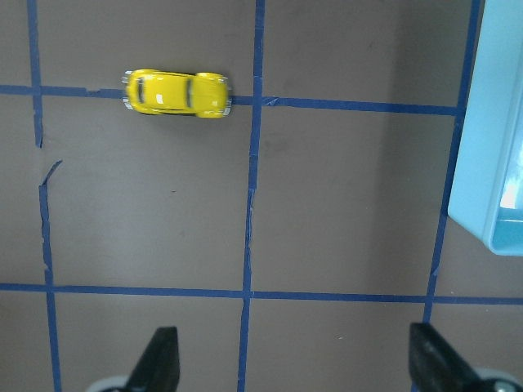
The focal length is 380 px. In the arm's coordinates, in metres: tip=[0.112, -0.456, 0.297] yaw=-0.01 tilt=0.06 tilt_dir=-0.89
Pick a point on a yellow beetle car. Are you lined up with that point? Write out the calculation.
Yellow beetle car: at (155, 91)
Where the gripper would land: (264, 205)
Gap right in the picture ≈ -0.113 m
Gap up in the picture ≈ 0.130 m
Picture right, in the arm's axes = (cos(yaw), sin(yaw)) = (cos(-0.01), sin(-0.01)) = (1.000, -0.010)
Picture up, in the arm's axes = (-sin(yaw), cos(yaw)) = (0.010, 1.000)
Move = gap right × picture right + gap up × picture up = -0.113 × (1.000, -0.010) + 0.130 × (0.010, 1.000) = (-0.112, 0.131) m
New position = tip + move = (0.112, -0.456) + (-0.112, 0.131) = (0.000, -0.325) m
Length of the move = √((-0.112)² + 0.131²) = 0.172 m
Lined up (within 0.02 m)? 0.172 ≥ 0.02, so no
